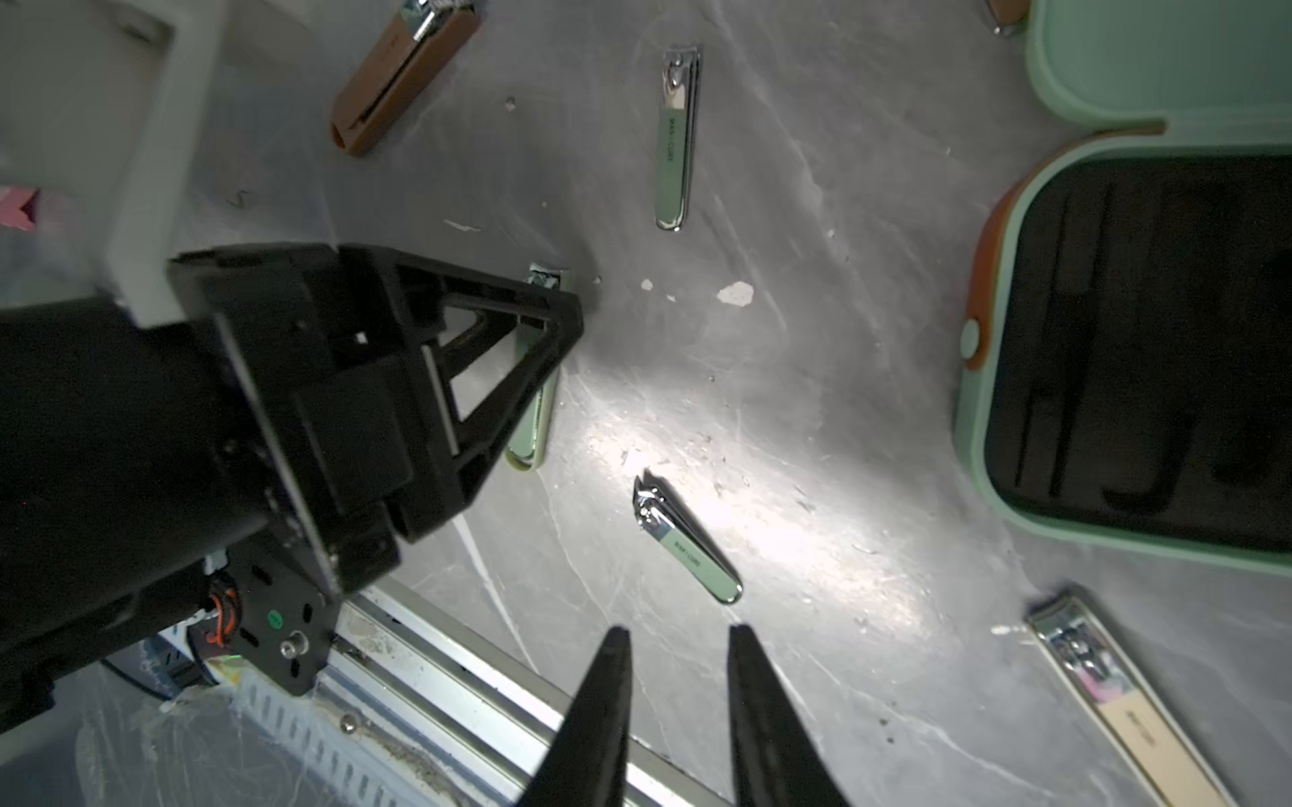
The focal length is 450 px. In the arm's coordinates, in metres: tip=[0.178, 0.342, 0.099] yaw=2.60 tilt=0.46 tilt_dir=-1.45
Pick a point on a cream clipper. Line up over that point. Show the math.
Cream clipper: pixel (1133, 706)
Where the gripper would land: (724, 509)
Gap right in the picture: about 0.136 m
Gap up in the picture: about -0.050 m
Picture right, in the arm's axes = (cos(yaw), sin(yaw)) = (cos(2.60), sin(2.60)) = (-0.857, 0.516)
Picture up, in the arm's axes = (-sin(yaw), cos(yaw)) = (-0.516, -0.857)
Move = gap right * picture right + gap up * picture up = 0.136 * (-0.857, 0.516) + (-0.050) * (-0.516, -0.857) = (-0.091, 0.113) m
Target = tip + move = (0.178, 0.342) + (-0.091, 0.113) = (0.087, 0.455) m
Distance to move = sqrt((-0.091)^2 + 0.113^2) = 0.145 m
Lined up before moving (within 0.02 m)? 0.145 >= 0.02, so no
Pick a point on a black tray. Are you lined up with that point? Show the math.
Black tray: pixel (1146, 335)
Where the gripper would land: (724, 509)
Gap right in the picture: about 0.122 m
Gap up in the picture: about 0.064 m
Picture right, in the arm's axes = (cos(yaw), sin(yaw)) = (cos(2.60), sin(2.60)) = (-0.857, 0.516)
Picture up, in the arm's axes = (-sin(yaw), cos(yaw)) = (-0.516, -0.857)
Move = gap right * picture right + gap up * picture up = 0.122 * (-0.857, 0.516) + 0.064 * (-0.516, -0.857) = (-0.138, 0.008) m
Target = tip + move = (0.178, 0.342) + (-0.138, 0.008) = (0.040, 0.350) m
Distance to move = sqrt((-0.138)^2 + 0.008^2) = 0.138 m
Lined up (within 0.02 m)? 0.138 >= 0.02, so no
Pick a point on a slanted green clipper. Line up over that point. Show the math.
Slanted green clipper: pixel (688, 541)
Where the gripper would land: (724, 509)
Gap right in the picture: about -0.015 m
Gap up in the picture: about -0.015 m
Picture right, in the arm's axes = (cos(yaw), sin(yaw)) = (cos(2.60), sin(2.60)) = (-0.857, 0.516)
Picture up, in the arm's axes = (-sin(yaw), cos(yaw)) = (-0.516, -0.857)
Move = gap right * picture right + gap up * picture up = -0.015 * (-0.857, 0.516) + (-0.015) * (-0.516, -0.857) = (0.021, 0.005) m
Target = tip + move = (0.178, 0.342) + (0.021, 0.005) = (0.199, 0.347) m
Distance to move = sqrt(0.021^2 + 0.005^2) = 0.022 m
Lined up before moving (within 0.02 m)? 0.022 >= 0.02, so no
